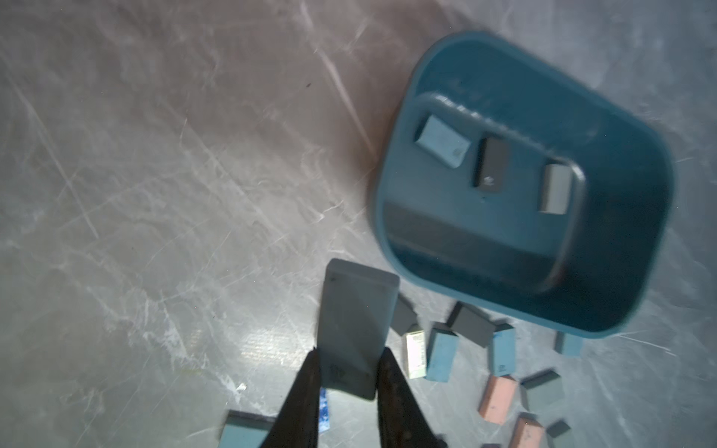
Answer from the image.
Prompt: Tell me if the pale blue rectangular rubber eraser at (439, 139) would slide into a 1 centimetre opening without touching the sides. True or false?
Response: false

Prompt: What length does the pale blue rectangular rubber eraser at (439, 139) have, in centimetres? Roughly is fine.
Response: 5 centimetres

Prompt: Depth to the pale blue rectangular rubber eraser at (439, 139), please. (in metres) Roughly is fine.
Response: 0.22 metres

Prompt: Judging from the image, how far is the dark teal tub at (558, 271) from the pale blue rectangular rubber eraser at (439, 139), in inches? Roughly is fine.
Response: 7 inches

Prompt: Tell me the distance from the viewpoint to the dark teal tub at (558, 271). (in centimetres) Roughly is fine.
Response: 26 centimetres

